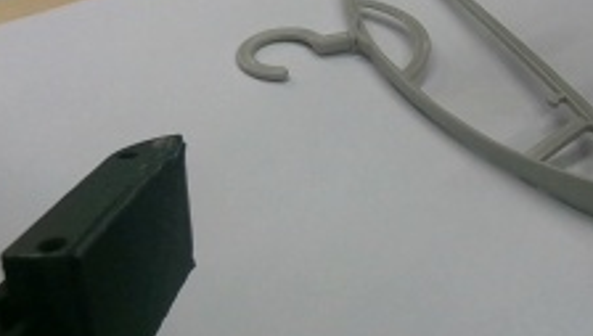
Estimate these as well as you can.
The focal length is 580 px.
[request] Please determine how far apart point (424, 263) and point (120, 85) are.
A) 228 mm
B) 122 mm
[reply] A
[request] Please determine how far apart point (353, 115) and point (565, 30) are.
A) 359 mm
B) 211 mm
C) 124 mm
D) 73 mm
[reply] B
[request] Please determine how far apart point (152, 80) and point (160, 85) are.
[reply] 9 mm.
